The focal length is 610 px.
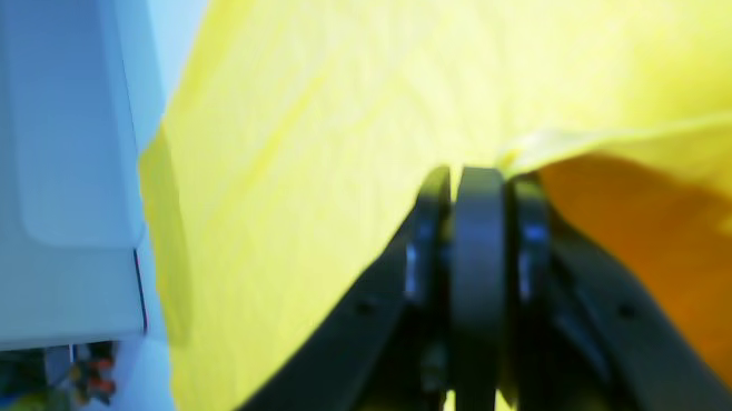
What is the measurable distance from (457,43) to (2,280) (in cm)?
55.9

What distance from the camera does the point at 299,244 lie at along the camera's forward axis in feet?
1.364

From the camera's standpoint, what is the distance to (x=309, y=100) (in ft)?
1.359

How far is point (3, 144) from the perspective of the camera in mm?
721

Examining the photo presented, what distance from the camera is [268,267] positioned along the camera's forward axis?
1.488 feet

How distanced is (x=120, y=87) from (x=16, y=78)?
0.330ft

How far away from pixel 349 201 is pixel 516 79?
139mm

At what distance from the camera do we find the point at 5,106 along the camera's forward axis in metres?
0.737

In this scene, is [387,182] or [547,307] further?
[387,182]

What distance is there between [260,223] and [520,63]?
261mm

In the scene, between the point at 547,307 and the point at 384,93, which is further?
the point at 384,93

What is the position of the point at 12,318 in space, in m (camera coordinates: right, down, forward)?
(-0.331, 0.112, 0.658)

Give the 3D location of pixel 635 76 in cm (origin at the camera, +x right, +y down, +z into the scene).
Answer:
(9.7, -4.7, 21.1)

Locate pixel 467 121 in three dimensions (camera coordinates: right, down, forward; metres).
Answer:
(0.048, -0.039, 0.284)

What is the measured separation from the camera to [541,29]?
0.252m

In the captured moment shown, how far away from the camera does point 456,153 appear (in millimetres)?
288

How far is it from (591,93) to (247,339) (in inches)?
13.23

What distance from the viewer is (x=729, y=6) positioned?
0.183 metres

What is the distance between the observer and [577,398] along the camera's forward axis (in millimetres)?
79

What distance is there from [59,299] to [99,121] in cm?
21.3

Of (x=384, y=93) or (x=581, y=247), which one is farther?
(x=384, y=93)
